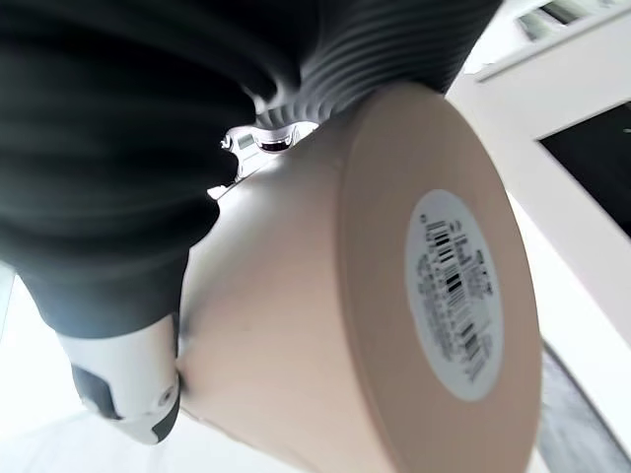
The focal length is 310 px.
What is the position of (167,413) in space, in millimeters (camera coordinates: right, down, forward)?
(-36, 44, 85)

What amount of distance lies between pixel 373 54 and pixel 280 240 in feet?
0.150

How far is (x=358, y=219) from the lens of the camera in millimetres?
64

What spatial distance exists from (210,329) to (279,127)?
0.067m

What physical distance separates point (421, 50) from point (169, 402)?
0.107 meters

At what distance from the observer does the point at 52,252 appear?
0.164ft

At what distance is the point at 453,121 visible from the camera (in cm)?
9.7

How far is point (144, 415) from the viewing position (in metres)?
0.079

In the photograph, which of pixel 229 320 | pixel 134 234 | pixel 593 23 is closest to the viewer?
pixel 134 234

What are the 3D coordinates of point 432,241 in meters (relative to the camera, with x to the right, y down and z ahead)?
(0.034, -0.002, 0.080)

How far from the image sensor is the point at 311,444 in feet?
0.218

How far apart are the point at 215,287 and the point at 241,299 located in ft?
0.035

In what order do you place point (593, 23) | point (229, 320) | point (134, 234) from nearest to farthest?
point (134, 234) → point (229, 320) → point (593, 23)

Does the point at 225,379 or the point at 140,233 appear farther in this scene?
the point at 225,379

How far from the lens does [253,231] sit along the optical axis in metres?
0.075

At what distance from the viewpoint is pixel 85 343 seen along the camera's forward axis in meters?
0.064

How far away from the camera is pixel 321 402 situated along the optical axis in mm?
61

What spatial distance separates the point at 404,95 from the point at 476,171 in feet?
0.128

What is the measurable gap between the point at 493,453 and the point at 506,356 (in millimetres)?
28

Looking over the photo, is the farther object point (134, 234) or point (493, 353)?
point (493, 353)

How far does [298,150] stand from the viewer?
0.081m

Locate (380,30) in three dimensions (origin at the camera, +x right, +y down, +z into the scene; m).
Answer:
(0.016, -0.044, 0.062)

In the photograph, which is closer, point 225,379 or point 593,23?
point 225,379
